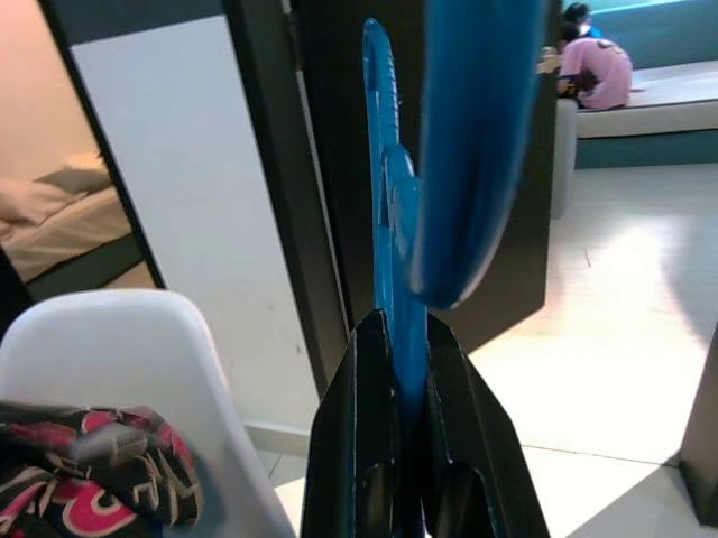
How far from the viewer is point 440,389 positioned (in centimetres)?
7.1

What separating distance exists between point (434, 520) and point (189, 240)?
0.935 m

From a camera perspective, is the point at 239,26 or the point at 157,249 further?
the point at 157,249

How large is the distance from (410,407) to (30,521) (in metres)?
0.351

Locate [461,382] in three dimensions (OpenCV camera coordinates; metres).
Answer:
(0.016, 0.020, 0.073)

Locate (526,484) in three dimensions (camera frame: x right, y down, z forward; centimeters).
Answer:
(2.3, 3.1, 6.3)

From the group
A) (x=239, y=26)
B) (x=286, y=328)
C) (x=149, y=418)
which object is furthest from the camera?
(x=286, y=328)

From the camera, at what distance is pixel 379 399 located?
7.1cm

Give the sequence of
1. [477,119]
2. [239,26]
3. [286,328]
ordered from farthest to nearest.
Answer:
[286,328] > [239,26] > [477,119]

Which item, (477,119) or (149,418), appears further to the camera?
(149,418)

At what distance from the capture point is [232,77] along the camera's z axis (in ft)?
2.429

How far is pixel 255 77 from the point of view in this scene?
734mm

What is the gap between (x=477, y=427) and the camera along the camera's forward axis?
67 millimetres

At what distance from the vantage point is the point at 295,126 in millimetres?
843

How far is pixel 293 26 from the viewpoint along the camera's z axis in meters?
0.812

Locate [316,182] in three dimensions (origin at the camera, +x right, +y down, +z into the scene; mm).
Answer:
(-87, -161, 932)

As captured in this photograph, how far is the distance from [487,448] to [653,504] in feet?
3.828

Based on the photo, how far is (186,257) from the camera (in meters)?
0.950

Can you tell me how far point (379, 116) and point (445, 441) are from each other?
8.2cm

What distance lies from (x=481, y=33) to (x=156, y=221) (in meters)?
0.970

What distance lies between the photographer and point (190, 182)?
0.859 meters

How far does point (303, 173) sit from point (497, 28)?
0.840 m

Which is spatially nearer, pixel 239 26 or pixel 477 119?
pixel 477 119
